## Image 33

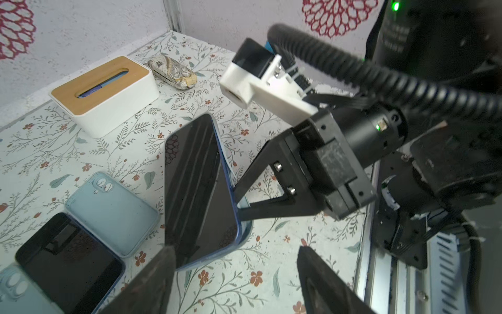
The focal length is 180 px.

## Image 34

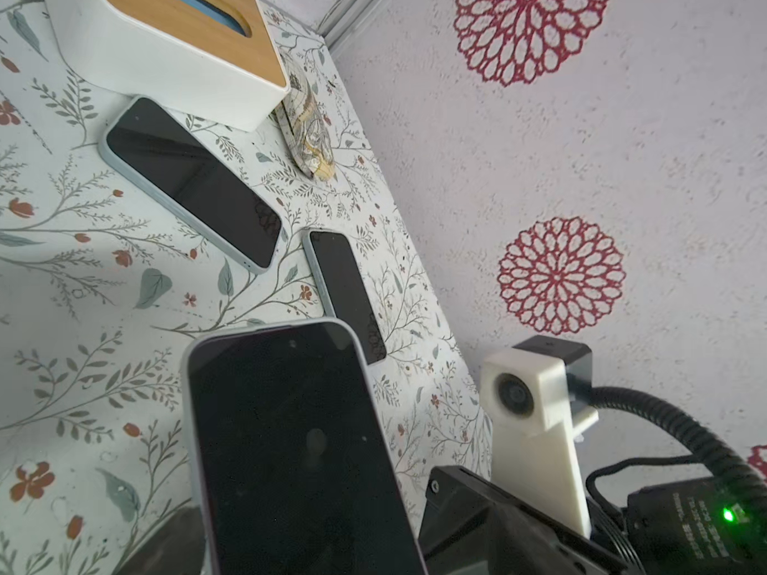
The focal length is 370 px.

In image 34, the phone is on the left.
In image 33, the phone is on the left.
